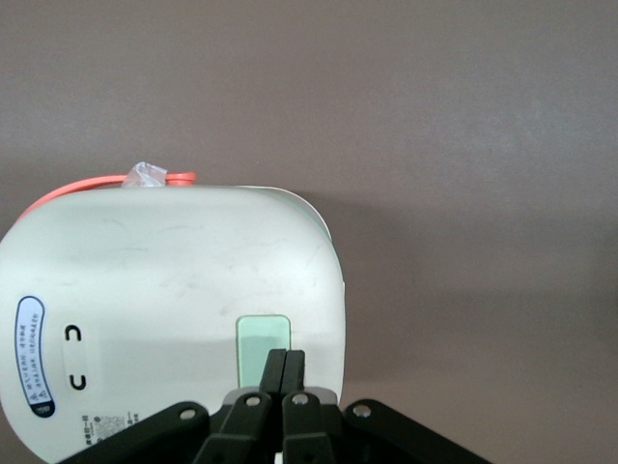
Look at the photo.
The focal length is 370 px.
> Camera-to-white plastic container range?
0.174 m
